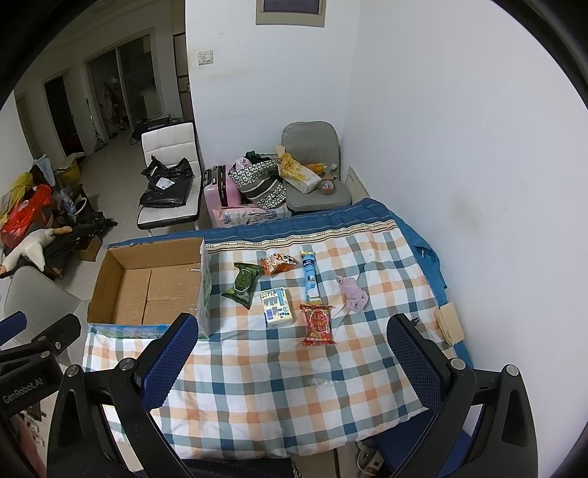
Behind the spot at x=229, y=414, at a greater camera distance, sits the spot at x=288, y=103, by 78.9 centimeters.
